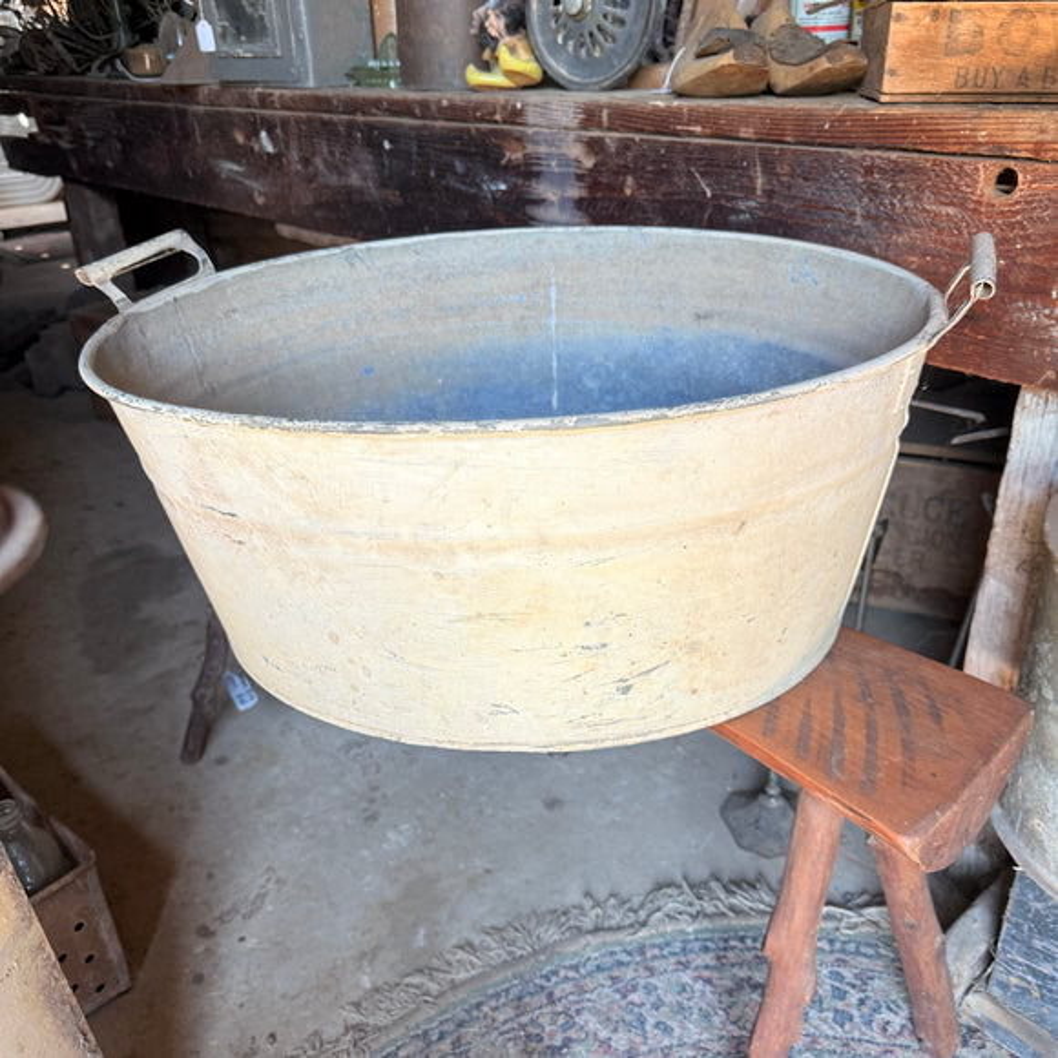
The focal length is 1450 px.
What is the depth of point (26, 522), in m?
1.225
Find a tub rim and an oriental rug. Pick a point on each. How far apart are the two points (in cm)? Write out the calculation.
Tub rim: pixel (517, 422), depth ≈ 100.0 cm
Oriental rug: pixel (643, 987), depth ≈ 162.2 cm
Gap across the image ≈ 60.2 cm
Depth gap = 162.2 - 100.0 = 62.2 cm
Straight-line distance = √(gap across the image² + depth gap²) = √(60.2² + 62.2²) = 86.6 cm
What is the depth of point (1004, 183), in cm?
134.9
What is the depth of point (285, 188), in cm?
219.3
